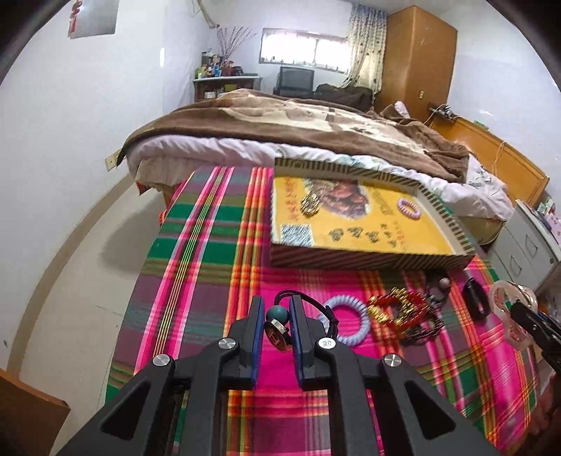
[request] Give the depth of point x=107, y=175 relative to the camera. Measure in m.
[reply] 1.022 meters.
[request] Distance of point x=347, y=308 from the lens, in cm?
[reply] 20.5 centimeters.
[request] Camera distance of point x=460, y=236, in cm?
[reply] 27.3 centimeters.
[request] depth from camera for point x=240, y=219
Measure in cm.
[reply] 29.0 centimeters.
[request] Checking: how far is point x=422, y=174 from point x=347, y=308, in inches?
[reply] 30.0 inches.
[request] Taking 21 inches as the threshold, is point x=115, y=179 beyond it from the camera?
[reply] Yes.
